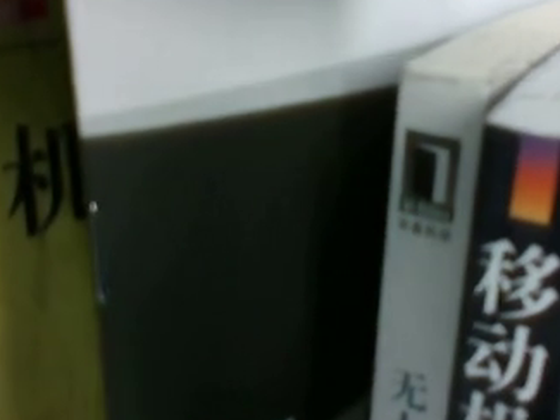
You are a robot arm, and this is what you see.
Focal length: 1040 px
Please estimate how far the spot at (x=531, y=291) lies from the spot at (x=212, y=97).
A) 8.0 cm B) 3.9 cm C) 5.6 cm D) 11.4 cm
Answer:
B
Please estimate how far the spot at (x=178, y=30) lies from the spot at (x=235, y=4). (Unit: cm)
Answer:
0.8 cm.
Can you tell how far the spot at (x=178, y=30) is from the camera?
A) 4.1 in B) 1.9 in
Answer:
A
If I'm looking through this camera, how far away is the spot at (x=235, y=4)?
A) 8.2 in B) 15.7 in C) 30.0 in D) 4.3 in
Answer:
D
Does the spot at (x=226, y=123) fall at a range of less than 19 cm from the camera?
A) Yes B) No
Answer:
A
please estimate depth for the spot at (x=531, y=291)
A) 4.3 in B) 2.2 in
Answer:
A
